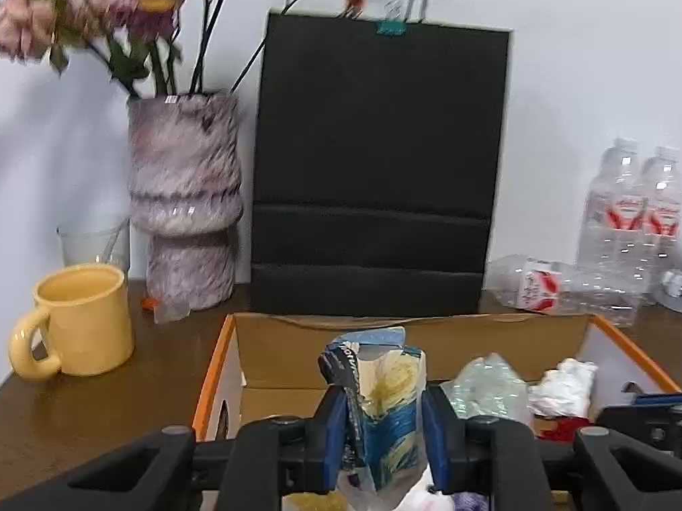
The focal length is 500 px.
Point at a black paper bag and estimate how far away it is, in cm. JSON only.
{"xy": [377, 167], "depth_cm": 50.3}
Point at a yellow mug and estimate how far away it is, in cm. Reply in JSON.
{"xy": [78, 321], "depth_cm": 38.3}
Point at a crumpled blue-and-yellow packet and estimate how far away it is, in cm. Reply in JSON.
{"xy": [384, 415], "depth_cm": 13.2}
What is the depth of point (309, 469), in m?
0.096
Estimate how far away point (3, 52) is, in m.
0.308
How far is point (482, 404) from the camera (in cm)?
34.7
